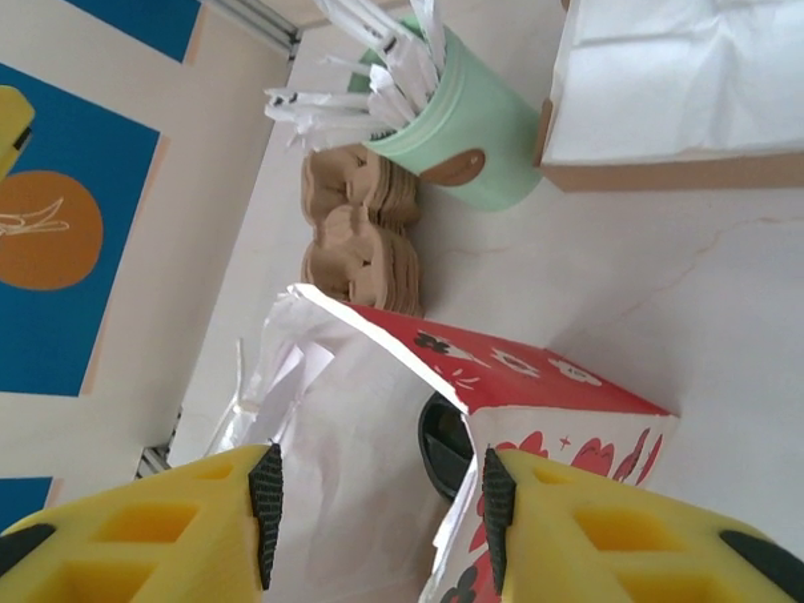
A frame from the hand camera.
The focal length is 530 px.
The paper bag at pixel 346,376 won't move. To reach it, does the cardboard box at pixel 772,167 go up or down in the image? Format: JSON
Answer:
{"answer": "down"}
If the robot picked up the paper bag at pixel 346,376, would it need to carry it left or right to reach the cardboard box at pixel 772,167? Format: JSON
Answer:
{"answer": "right"}
